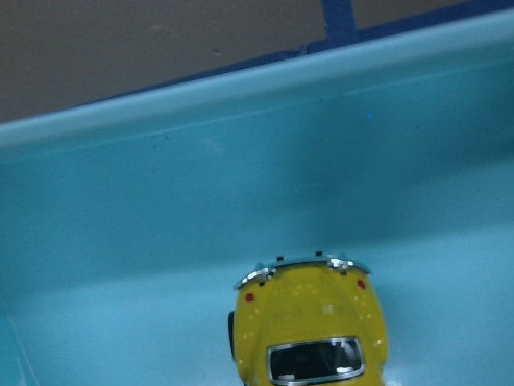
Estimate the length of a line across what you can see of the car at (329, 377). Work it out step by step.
Actual size ≈ 3.8 cm
Edges: (244, 382), (382, 374)
Size in pixels = √((382 - 244)² + (382 - 374)²) = 138 px
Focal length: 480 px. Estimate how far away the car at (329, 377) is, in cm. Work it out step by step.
Depth = focal length · actual size / size in pixels = 480 · 3.8 / 138 = 13.2 cm
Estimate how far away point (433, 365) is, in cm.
20.3
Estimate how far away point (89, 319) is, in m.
0.22
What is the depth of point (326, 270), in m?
0.14
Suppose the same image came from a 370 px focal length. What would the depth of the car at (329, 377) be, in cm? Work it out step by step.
Depth = focal length · actual size / size in pixels = 370 · 3.8 / 138 = 10.2 cm
